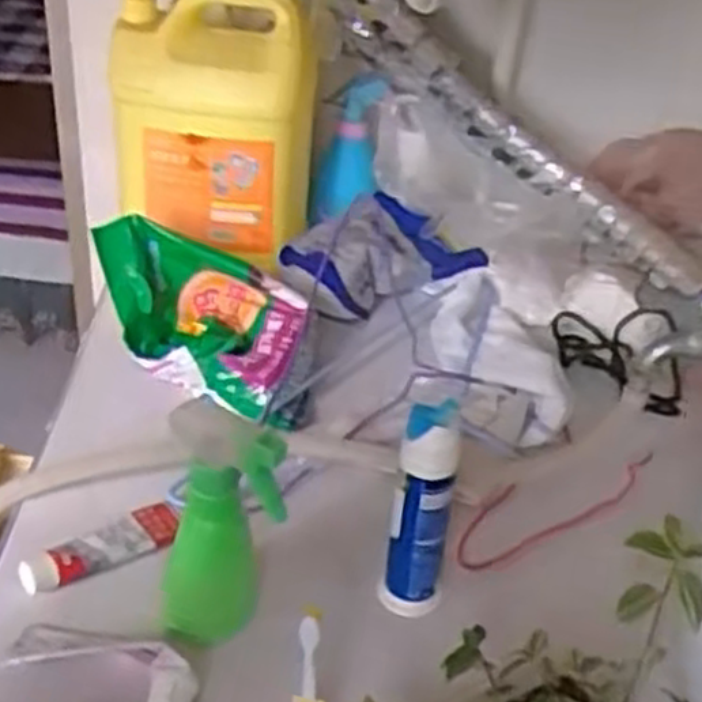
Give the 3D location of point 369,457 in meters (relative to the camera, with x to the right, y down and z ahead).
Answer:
(0.015, 0.086, 0.841)

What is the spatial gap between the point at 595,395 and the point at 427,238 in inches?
9.64

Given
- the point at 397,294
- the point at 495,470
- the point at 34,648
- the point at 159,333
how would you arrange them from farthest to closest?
the point at 397,294 > the point at 159,333 > the point at 495,470 > the point at 34,648

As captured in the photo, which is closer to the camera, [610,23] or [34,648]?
[34,648]

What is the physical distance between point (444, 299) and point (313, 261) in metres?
0.141

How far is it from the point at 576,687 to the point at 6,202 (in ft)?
6.768

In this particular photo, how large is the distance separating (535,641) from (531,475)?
0.174 m

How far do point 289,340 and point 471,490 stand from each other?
23.1 centimetres

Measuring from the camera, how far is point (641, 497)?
87.2cm

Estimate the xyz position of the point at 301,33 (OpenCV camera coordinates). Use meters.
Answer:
(-0.048, -0.302, 1.005)

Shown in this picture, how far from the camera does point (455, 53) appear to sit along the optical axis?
3.478 feet

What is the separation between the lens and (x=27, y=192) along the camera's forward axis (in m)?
2.430

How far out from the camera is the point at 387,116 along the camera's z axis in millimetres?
1072

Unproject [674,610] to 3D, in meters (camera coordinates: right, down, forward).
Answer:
(0.179, 0.144, 0.590)

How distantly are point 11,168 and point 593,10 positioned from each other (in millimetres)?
1695

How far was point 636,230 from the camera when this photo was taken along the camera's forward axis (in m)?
1.037

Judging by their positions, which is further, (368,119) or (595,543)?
(368,119)

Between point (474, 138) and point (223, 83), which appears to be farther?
point (474, 138)

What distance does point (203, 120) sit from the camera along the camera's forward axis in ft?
3.250

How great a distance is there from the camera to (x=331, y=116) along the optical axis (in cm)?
109.6

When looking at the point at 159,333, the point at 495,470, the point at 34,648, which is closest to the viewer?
the point at 34,648

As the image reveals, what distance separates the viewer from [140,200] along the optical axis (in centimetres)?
105.8

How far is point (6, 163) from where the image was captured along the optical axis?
7.871ft
